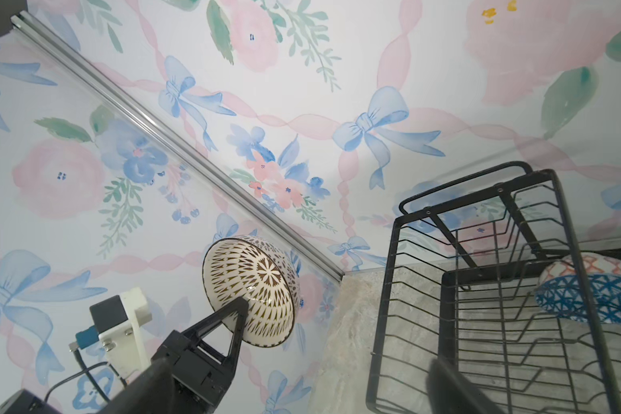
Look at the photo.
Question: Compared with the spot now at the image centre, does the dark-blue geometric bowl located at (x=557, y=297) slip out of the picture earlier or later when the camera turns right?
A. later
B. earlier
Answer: A

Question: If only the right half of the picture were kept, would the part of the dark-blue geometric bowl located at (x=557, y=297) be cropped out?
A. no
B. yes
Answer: A

